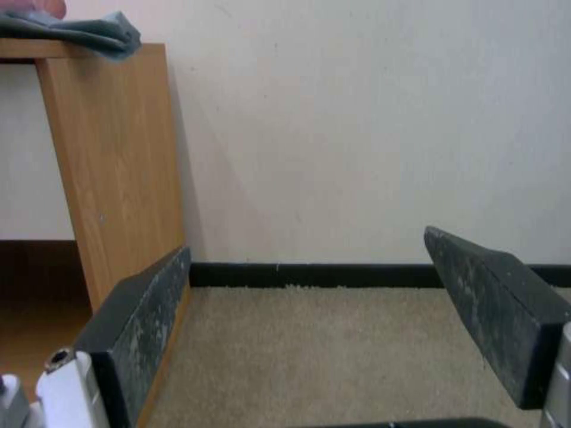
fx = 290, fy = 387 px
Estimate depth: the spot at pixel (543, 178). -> About 68.5 cm.
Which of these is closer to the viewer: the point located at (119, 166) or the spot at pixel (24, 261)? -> The point located at (119, 166).
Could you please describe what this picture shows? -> The picture shows the dark pads of an open gripper in front of a pale wall with a black baseboard and a speckled beige-grey floor, with a piece of wooden furniture on the left that has a grey-green cloth-like item on top.
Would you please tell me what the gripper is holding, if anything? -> The gripper is open and isn't holding anything.
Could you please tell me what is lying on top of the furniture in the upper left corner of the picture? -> It is a grey-green item that looks like cloth, with something pinkish-red on it.
